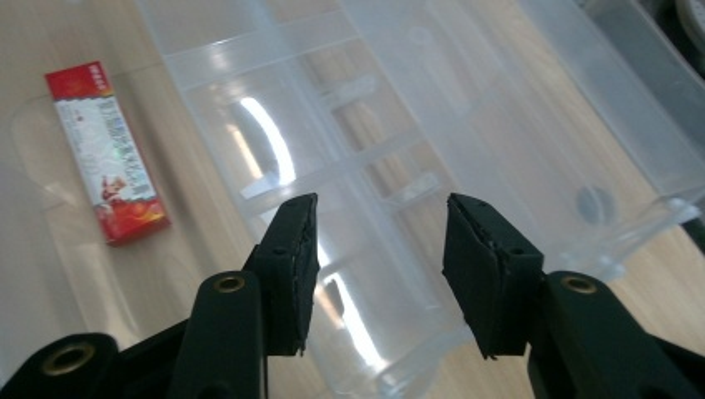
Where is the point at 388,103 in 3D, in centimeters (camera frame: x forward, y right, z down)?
(35.4, 3.7, -9.5)

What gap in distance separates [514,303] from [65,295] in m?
0.29

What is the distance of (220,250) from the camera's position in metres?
0.28

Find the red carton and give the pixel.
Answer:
(107, 150)

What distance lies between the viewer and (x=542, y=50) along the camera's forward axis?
17.01 inches

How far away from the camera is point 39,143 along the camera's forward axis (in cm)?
27.1

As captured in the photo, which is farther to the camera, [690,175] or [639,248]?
[690,175]

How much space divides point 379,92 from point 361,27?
0.08 m

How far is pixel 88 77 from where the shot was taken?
268 mm

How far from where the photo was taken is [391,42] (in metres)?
0.38

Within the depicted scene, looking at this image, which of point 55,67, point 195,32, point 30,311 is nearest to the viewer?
point 30,311

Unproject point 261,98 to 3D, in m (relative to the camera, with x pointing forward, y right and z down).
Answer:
(0.326, -0.080, -0.092)

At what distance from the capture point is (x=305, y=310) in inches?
3.28

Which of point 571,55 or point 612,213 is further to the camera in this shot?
point 571,55

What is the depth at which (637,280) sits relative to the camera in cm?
35.3

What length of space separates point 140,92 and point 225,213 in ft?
0.42

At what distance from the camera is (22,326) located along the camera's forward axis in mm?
233

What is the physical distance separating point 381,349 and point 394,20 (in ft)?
1.09
